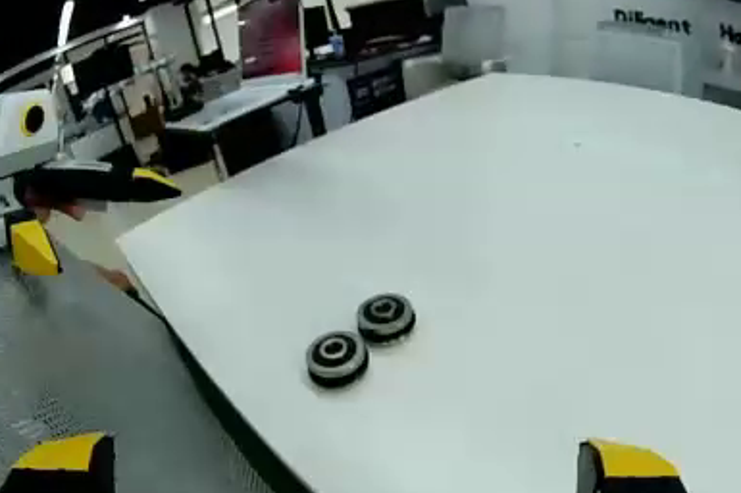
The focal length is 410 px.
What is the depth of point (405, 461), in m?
0.21
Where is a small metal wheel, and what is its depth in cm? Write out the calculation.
Location: (335, 353)
Endpoints: (306, 359), (368, 359)
Apparent span = 368 - 306 = 62 px
Actual span ~ 4.2 cm
Depth = focal length * actual span / apparent span = 410 * 4.2 / 62 = 27.8 cm
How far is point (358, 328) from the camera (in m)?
0.30
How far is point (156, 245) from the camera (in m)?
0.49
